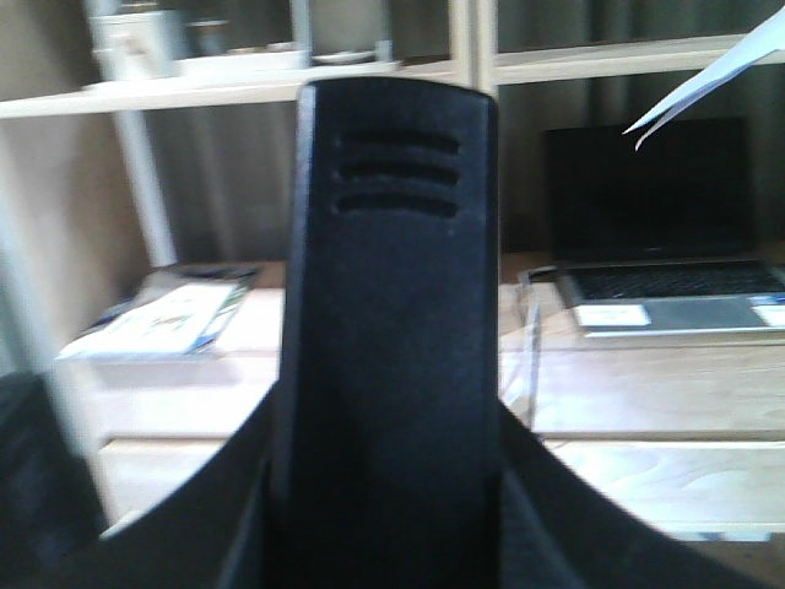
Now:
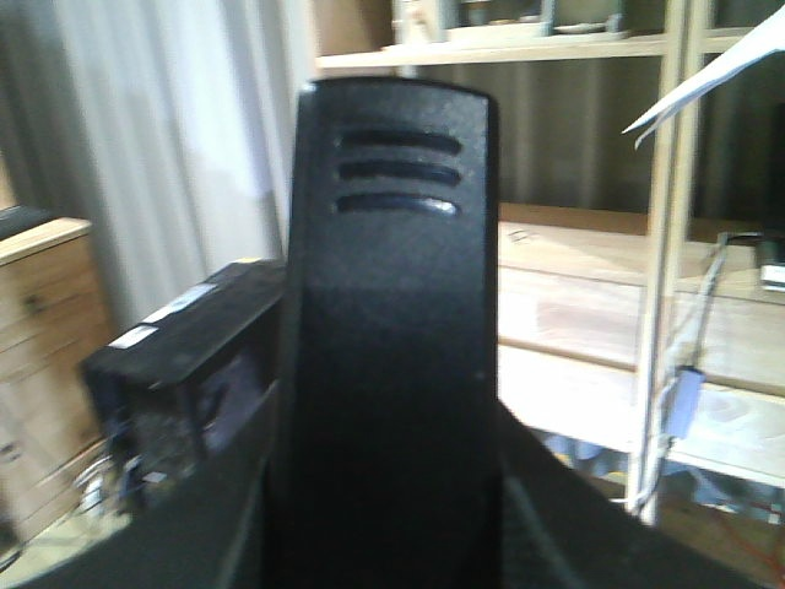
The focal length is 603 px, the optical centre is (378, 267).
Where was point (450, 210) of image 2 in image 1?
moved
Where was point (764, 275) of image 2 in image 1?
[581, 319]
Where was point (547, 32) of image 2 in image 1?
[307, 63]
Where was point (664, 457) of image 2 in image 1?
hidden
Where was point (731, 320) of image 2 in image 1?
[557, 373]
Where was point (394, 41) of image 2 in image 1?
[101, 76]
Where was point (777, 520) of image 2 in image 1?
hidden
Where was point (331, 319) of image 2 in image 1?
moved
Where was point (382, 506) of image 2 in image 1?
moved
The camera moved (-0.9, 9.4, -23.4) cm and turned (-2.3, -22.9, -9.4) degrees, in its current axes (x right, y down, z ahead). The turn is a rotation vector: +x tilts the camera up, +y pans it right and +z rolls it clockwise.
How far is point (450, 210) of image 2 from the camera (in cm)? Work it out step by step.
In image 1: it moved, so can't triangulate
Depth ≈ 9.4 cm
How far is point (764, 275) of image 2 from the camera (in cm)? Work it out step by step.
In image 1: (581, 319)
Lens distortion: small
Corrected for the turn = (581, 319) rotated by (2.3, 22.9, 9.4) degrees = (895, 369)
Disparity in x = 895 - 764 = 131 px
Pixels from centre = 895 - 378 = 517 px
Depth = (focal length * move right - pixels from centre * move ahead) / disparity = (603 * (-0.9) - 517 * (-23.4)) / 131 = (-542.7 - (-12097.8)) / 131 = 11555.1 / 131 = 88.2 cm
